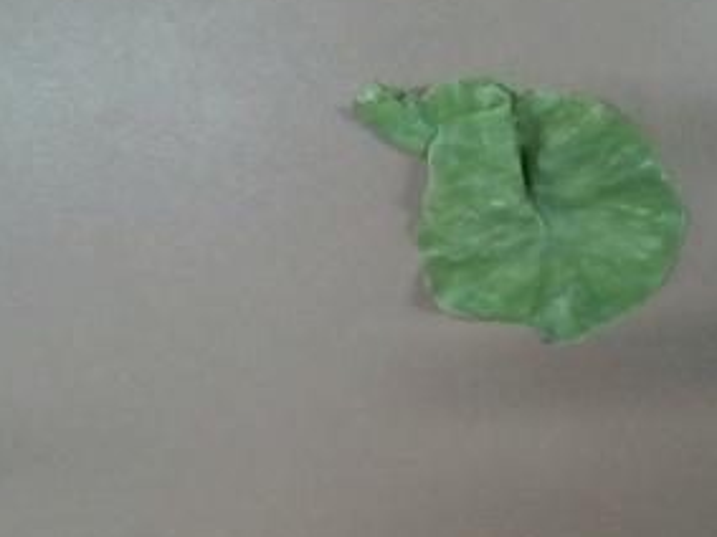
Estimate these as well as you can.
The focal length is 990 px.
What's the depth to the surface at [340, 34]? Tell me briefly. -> 42.2 centimeters from the camera.
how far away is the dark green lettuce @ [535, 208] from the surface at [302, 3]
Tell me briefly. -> Around 12.8 centimeters, point to point.
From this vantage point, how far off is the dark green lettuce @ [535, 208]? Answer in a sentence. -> The camera is 41.8 centimeters from the dark green lettuce @ [535, 208].
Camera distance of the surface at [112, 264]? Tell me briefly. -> About 44.3 centimeters from the camera.
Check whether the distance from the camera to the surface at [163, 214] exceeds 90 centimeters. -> no
